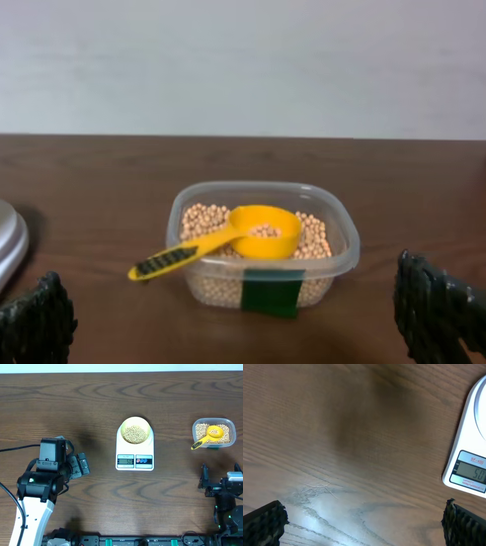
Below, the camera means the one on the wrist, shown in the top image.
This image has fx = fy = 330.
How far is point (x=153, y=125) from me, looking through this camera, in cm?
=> about 59.7 cm
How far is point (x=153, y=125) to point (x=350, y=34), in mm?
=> about 374 mm
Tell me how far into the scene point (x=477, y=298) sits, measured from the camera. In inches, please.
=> about 2.8 in
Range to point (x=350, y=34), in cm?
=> about 55.4 cm
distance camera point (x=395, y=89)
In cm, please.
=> about 60.8 cm
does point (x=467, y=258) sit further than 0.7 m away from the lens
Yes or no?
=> no
